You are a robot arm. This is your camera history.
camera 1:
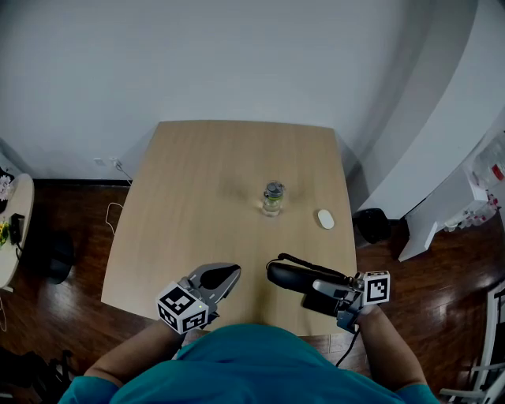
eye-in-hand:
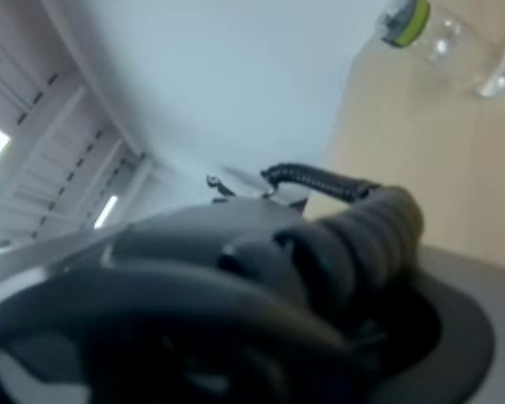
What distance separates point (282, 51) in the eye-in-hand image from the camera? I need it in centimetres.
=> About 107.8 cm
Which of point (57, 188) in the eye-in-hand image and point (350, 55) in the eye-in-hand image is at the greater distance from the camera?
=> Point (57, 188) in the eye-in-hand image
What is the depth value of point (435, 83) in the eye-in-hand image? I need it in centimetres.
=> About 40.5 cm
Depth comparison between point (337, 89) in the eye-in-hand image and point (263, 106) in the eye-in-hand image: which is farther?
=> Point (263, 106) in the eye-in-hand image
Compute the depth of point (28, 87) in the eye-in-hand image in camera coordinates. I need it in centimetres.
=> About 193.2 cm
